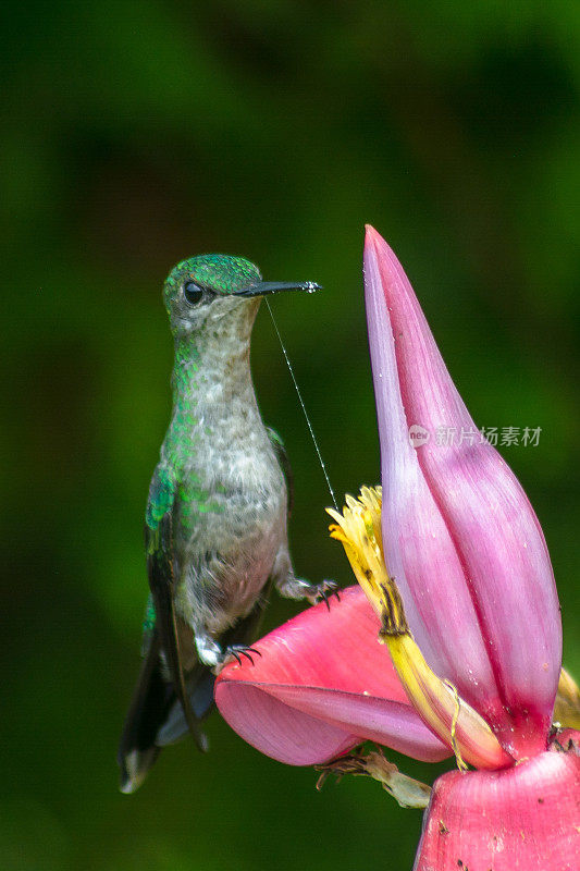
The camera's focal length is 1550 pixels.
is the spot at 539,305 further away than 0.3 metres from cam Yes
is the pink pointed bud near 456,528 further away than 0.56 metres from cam No
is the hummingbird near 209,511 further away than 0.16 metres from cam Yes
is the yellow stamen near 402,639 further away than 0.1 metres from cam Yes
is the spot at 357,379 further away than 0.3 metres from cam Yes
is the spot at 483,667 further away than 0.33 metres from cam No
